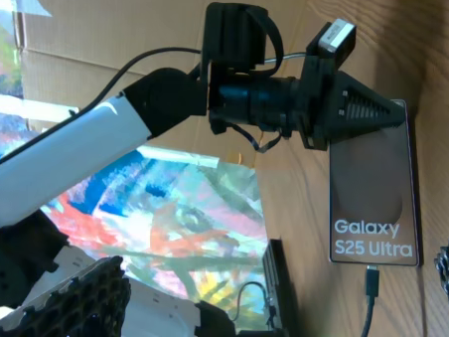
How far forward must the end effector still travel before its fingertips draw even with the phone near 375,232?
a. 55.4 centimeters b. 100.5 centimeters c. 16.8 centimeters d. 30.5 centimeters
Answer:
c. 16.8 centimeters
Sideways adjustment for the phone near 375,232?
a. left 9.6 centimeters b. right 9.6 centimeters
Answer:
b. right 9.6 centimeters
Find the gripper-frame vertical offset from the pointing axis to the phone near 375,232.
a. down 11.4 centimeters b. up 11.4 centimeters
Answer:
a. down 11.4 centimeters
